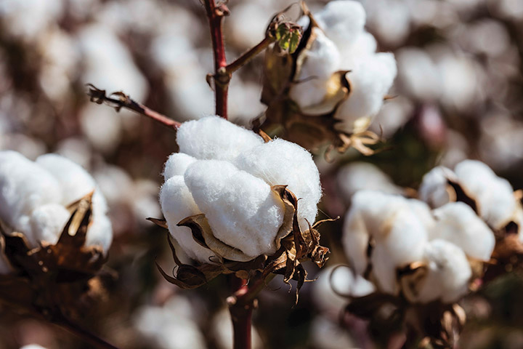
Query: Planning a pinch grasp on the cotton seed pod at (240, 202): how wide is it? Roughly is fine. Say it as you would aloud.
Result: Seven centimetres.
Query: Which sits further from the lens, the cotton seed pod at (240, 202) or the thin branch at (129, 105)?
Result: The thin branch.
